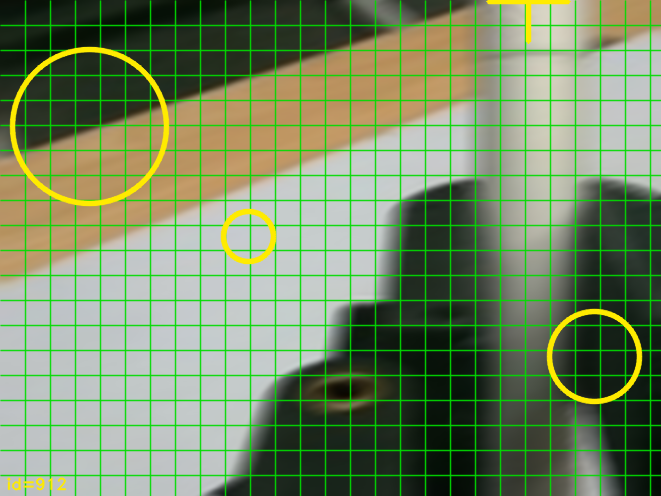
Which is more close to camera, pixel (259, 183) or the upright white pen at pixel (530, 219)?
The upright white pen at pixel (530, 219), it seems.
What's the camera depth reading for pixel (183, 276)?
I'd estimate 12.5 inches.
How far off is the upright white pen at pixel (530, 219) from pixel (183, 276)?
They're about 9.2 inches apart.
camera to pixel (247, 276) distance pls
That's 12.4 inches.
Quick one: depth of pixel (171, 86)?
Around 65.4 inches.
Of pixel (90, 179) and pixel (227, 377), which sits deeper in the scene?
Looks like pixel (90, 179).
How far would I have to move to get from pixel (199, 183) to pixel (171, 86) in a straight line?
~52.2 inches
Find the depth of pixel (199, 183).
The depth is 15.0 inches.
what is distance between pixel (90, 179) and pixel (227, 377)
They're about 5.6 inches apart.
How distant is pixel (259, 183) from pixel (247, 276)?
roughly 2.0 inches
